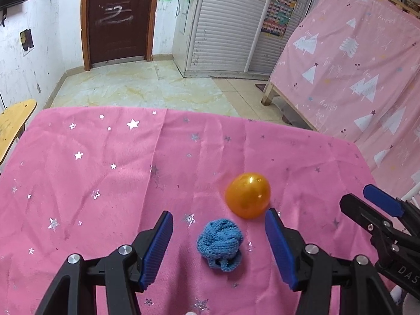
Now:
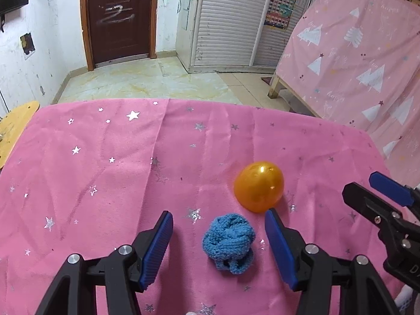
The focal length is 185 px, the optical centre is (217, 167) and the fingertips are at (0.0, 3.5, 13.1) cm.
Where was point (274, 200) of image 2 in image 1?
[261, 207]
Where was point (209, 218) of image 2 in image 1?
[203, 222]
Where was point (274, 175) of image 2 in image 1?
[261, 185]
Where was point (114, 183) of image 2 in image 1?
[117, 188]
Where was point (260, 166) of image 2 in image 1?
[250, 176]
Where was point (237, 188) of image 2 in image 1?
[228, 196]
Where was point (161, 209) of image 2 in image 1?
[161, 210]
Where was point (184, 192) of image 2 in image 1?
[181, 197]
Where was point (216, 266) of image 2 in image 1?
[208, 265]
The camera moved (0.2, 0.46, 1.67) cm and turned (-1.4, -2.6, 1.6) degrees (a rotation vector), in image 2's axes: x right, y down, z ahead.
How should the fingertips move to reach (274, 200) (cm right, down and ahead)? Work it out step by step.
Same point in image 1: (261, 207)
Lens distortion: small
With the camera's turn undone = (261, 207) rotated by (1.4, 2.6, -1.6) degrees = (271, 201)
Shift in x = 271 - 274 = -3 px, too small to triangulate
Depth by eye: about 13.9 cm
Right of the camera = (x - centre x) * depth / focal length = (274 - 217) * 13.9 / 185 = 4.3 cm
Down from the camera = (y - centre y) * depth / focal length = (200 - 167) * 13.9 / 185 = 2.5 cm
From the fingertips = (right, down, depth) - fingertips = (4.3, 2.5, 13.9) - (0.0, 3.5, 13.1) = (4.3, -1.0, 0.8) cm
Is that point where the fingertips would close? maybe
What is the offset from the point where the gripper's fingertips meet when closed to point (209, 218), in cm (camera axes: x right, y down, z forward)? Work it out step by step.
Same point in image 1: (203, 222)
Lens distortion: small
With the camera's turn undone = (203, 222) rotated by (1.4, 2.6, -1.6) degrees = (213, 217)
Shift in x = 213 - 209 = 4 px, too small to triangulate
Depth by eye: about 13.5 cm
Right of the camera = (x - centre x) * depth / focal length = (209 - 217) * 13.5 / 185 = -0.6 cm
Down from the camera = (y - centre y) * depth / focal length = (218 - 167) * 13.5 / 185 = 3.7 cm
From the fingertips = (right, down, depth) - fingertips = (-0.6, 3.7, 13.5) - (0.0, 3.5, 13.1) = (-0.6, 0.2, 0.4) cm
Is that point where the fingertips would close? yes
